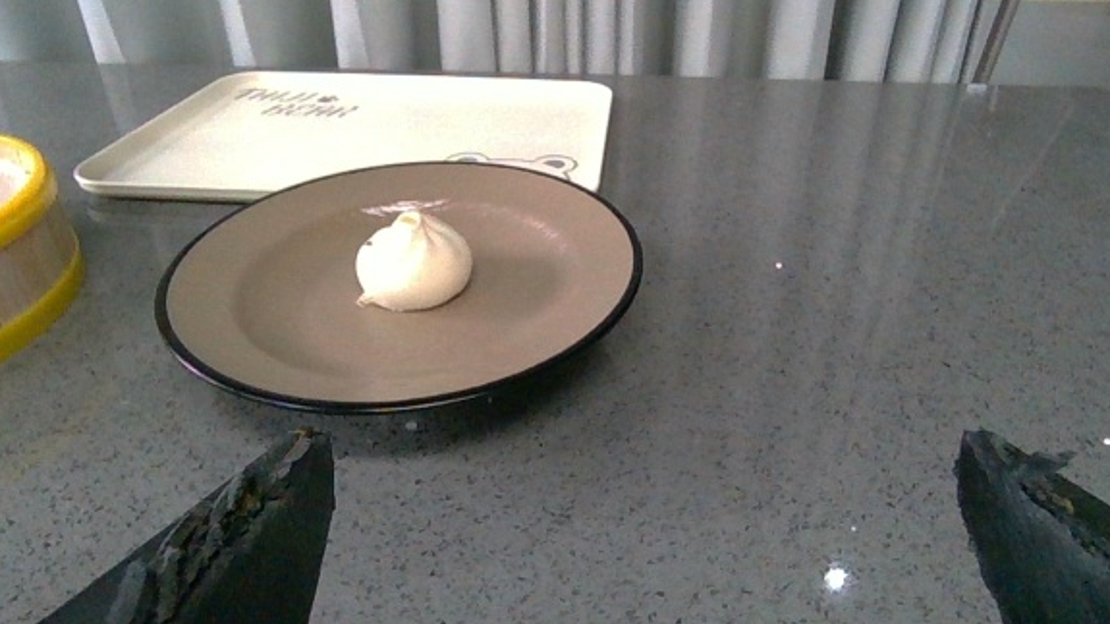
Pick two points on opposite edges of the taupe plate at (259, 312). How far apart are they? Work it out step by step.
Actual span ≈ 21.5 cm
Edge pixels: (157, 317), (639, 257)
Span in pixels = √((639 − 157)² + (317 − 257)²) = 486 px
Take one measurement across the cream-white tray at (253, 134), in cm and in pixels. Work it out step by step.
Actual span ≈ 38.3 cm
Edge pixels: (124, 136), (605, 136)
Span in pixels = 605 − 124 = 481 px
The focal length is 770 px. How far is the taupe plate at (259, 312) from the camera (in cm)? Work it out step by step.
Depth = focal length × actual span / span in pixels = 770 × 21.5 / 486 = 34.1 cm
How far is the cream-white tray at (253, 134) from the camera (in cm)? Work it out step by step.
Depth = focal length × actual span / span in pixels = 770 × 38.3 / 481 = 61.3 cm
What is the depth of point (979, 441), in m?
0.10
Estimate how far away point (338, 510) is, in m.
0.30
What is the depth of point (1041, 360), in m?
0.38
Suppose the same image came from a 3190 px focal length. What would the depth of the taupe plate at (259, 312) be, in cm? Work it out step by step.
Depth = focal length × actual span / span in pixels = 3190 × 21.5 / 486 = 141.1 cm
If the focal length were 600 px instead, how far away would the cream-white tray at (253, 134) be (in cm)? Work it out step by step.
Depth = focal length × actual span / span in pixels = 600 × 38.3 / 481 = 47.8 cm
